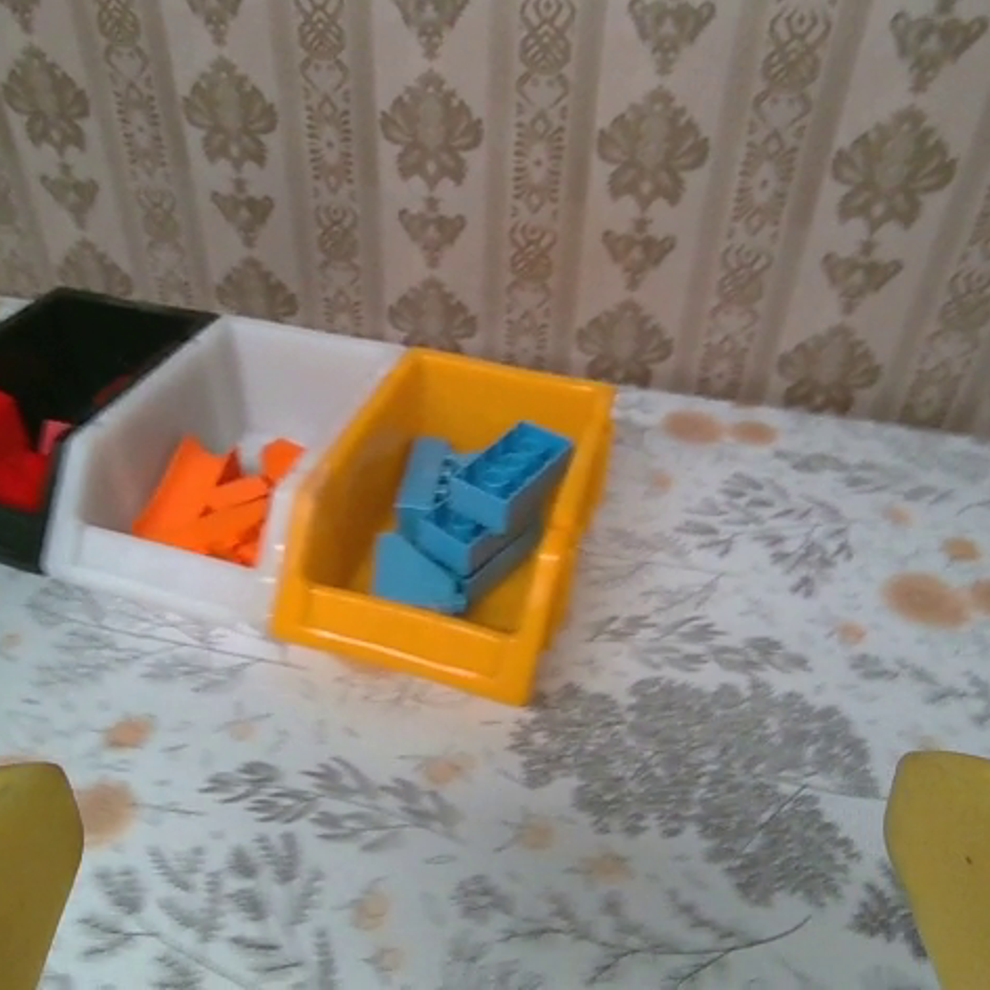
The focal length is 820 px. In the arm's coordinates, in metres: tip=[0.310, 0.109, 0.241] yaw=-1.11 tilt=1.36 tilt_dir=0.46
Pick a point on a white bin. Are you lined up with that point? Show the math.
White bin: pixel (246, 382)
Going straight down, the gripper lands: below the picture
Error right in the picture ≈ -0.139 m
Error up in the picture ≈ 0.387 m
Picture right, in the arm's axes = (cos(yaw), sin(yaw)) = (cos(-1.11), sin(-1.11)) = (0.445, -0.896)
Picture up, in the arm's axes = (-sin(yaw), cos(yaw)) = (0.896, 0.445)
Move = error right × picture right + error up × picture up = -0.139 × (0.445, -0.896) + 0.387 × (0.896, 0.445) = (0.285, 0.297) m
New position = tip + move = (0.310, 0.109) + (0.285, 0.297) = (0.595, 0.406) m
Length of the move = √(0.285² + 0.297²) = 0.412 m
Lined up (within 0.02 m)? 0.412 ≥ 0.02, so no
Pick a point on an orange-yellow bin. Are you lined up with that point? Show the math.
Orange-yellow bin: pixel (464, 401)
Going straight down, the gripper lands: below the picture
Error right in the picture ≈ -0.005 m
Error up in the picture ≈ 0.342 m
Picture right, in the arm's axes = (cos(yaw), sin(yaw)) = (cos(-1.11), sin(-1.11)) = (0.445, -0.896)
Picture up, in the arm's axes = (-sin(yaw), cos(yaw)) = (0.896, 0.445)
Move = error right × picture right + error up × picture up = -0.005 × (0.445, -0.896) + 0.342 × (0.896, 0.445) = (0.304, 0.157) m
New position = tip + move = (0.310, 0.109) + (0.304, 0.157) = (0.614, 0.266) m
Length of the move = √(0.304² + 0.157²) = 0.342 m
Lined up (within 0.02 m)? 0.342 ≥ 0.02, so no
